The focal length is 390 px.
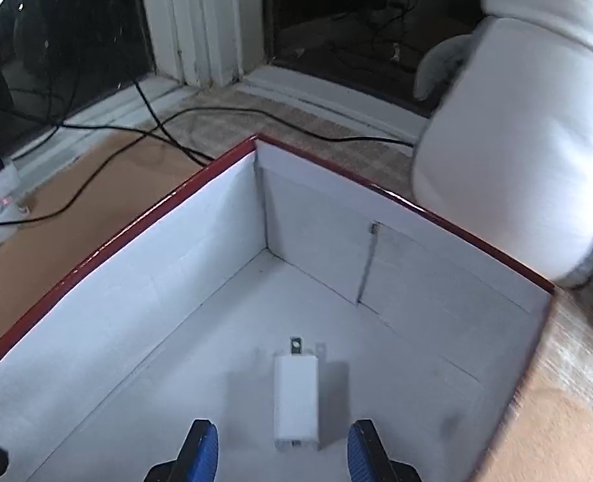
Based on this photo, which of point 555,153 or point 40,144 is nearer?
point 555,153

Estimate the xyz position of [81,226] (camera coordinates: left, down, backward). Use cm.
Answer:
(20.0, -2.2, -33.5)

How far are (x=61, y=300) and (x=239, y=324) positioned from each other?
0.411 ft

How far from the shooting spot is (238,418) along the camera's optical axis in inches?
8.38

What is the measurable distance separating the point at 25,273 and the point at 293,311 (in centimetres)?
24.4

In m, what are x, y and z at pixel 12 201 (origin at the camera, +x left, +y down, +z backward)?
(0.292, -0.058, -0.338)

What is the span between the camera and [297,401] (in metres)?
0.187

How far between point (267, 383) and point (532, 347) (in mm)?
154

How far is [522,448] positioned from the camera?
0.646ft

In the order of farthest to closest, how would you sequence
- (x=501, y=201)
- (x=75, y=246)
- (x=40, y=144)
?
(x=40, y=144)
(x=75, y=246)
(x=501, y=201)

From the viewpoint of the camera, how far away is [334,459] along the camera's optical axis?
0.197 metres

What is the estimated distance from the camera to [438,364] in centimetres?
23.9

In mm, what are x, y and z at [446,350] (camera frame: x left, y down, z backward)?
(-98, 67, -235)

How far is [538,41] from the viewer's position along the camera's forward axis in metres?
0.194

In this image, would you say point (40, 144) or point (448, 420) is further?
point (40, 144)

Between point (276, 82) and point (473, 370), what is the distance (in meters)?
0.426

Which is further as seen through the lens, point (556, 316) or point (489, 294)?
point (556, 316)

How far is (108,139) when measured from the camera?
441 millimetres

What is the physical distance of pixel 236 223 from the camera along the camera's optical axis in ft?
0.846

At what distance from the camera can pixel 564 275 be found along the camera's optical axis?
0.863 ft

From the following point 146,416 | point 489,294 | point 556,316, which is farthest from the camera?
point 556,316

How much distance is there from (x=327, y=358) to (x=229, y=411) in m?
0.070

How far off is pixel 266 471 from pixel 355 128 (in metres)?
0.367
